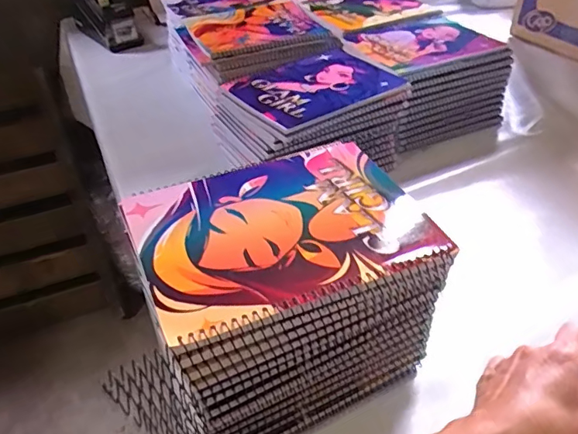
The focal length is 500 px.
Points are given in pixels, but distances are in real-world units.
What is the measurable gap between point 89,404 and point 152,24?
3.066 ft

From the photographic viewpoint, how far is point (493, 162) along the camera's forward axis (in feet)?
2.312

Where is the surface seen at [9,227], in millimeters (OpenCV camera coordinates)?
(-743, 28, 1337)

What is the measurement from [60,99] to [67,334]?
617mm

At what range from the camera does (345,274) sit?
0.320m

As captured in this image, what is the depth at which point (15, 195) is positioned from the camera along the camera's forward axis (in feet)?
4.286

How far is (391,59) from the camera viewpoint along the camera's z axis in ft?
2.270

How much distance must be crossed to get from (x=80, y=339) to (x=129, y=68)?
73.8 centimetres

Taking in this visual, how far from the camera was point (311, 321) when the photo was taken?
31.9cm

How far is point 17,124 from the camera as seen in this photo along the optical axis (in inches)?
47.59

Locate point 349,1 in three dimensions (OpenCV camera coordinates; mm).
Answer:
(106, -374, 873)

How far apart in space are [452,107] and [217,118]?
1.102ft

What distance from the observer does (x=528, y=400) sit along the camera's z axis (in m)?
0.312

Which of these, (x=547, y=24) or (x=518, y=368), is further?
(x=547, y=24)

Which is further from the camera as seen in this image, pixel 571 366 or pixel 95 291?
pixel 95 291

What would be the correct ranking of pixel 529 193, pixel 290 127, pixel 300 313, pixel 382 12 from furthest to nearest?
pixel 382 12 > pixel 529 193 > pixel 290 127 > pixel 300 313

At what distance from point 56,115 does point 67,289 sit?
497 mm

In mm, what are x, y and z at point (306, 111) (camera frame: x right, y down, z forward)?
(21, -125, 592)

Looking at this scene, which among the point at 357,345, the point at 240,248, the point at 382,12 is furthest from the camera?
the point at 382,12

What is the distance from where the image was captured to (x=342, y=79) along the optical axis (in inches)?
25.69

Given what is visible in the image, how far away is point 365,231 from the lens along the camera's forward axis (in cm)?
34.9

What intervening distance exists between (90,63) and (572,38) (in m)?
0.986

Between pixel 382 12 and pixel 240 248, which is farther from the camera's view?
pixel 382 12
